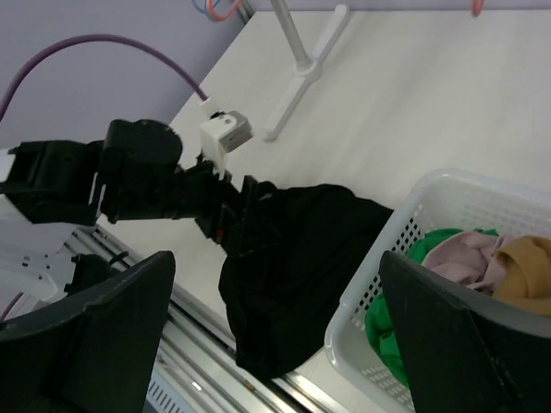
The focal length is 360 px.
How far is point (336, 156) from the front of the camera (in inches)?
24.94

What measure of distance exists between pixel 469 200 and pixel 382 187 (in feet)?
0.54

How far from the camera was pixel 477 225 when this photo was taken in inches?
16.67

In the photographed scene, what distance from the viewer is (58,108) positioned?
764 mm

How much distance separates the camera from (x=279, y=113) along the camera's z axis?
2.370 ft

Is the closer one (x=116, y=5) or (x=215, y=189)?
(x=215, y=189)

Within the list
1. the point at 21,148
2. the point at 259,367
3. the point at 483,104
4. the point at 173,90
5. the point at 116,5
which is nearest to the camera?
the point at 21,148

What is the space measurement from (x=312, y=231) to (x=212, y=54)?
678mm

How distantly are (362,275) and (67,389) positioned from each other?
0.36 meters

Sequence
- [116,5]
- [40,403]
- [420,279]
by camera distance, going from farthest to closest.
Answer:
[116,5]
[420,279]
[40,403]

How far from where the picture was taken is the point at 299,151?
2.213ft

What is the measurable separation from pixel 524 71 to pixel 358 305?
1.519 feet

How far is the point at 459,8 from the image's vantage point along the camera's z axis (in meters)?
0.68

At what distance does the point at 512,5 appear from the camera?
61.9cm

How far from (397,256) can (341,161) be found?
1.664ft

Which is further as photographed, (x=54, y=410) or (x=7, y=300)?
(x=7, y=300)

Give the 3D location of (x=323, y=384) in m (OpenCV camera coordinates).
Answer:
(0.062, 0.232, 0.466)

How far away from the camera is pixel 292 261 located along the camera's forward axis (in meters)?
0.54

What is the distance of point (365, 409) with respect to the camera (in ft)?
1.42

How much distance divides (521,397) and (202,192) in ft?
1.27

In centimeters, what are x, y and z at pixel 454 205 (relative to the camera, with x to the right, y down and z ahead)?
(21.4, -0.1, 42.7)

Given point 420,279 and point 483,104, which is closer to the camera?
point 420,279

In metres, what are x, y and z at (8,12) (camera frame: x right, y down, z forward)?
(-0.479, -0.349, 0.655)
